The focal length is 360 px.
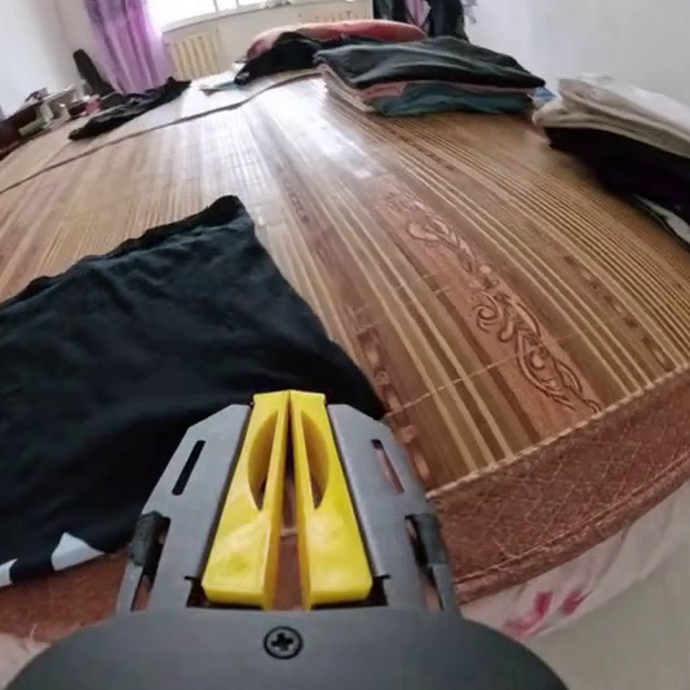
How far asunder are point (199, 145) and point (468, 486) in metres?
1.22

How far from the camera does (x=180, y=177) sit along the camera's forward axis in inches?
34.78

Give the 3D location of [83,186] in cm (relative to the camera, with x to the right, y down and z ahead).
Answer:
(-87.8, -55.9, 98.0)

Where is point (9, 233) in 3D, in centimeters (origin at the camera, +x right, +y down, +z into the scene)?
(-110.3, -39.1, 85.6)

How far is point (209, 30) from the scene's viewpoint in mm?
3989

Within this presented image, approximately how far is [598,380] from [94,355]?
0.72 m

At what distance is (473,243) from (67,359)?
69.8 centimetres

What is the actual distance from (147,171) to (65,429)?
889 millimetres

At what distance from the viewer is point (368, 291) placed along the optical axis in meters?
0.53

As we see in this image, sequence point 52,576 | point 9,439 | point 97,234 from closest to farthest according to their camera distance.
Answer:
point 52,576
point 9,439
point 97,234

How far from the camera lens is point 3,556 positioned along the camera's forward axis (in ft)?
0.91

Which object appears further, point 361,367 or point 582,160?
point 582,160

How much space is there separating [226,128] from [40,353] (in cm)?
102.0

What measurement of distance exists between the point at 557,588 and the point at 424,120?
46.10 inches

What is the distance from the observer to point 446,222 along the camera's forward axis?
624 millimetres

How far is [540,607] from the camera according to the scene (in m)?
0.26

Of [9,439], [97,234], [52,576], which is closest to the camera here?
[52,576]

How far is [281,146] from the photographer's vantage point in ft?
3.01

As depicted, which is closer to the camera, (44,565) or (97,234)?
(44,565)

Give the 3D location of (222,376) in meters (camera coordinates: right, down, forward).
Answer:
(-0.156, 0.040, 0.450)

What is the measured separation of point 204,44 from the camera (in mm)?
4121

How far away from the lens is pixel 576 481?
0.32m
